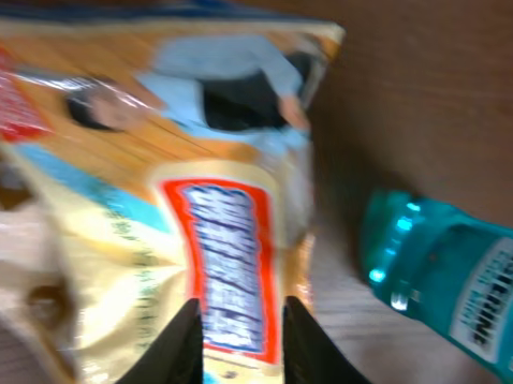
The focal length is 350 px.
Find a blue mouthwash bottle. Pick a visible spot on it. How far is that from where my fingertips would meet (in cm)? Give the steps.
Where the fingertips would meet: at (241, 316), depth ~ 9.5 cm
Blue mouthwash bottle: at (488, 281), depth ~ 16.6 cm
Ahead = object depth - fingertip depth = 16.6 - 9.5 = 7.1 cm
Right of the fingertips ~ 11.8 cm
Down from the fingertips ~ 0.9 cm
Straight-line distance = sqrt(ahead**2 + right**2 + down**2) = sqrt(7.1**2 + 11.8**2 + 0.9**2) = 13.8 cm
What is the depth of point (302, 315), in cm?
8.0
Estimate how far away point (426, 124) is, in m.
0.238
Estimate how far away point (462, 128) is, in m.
0.245
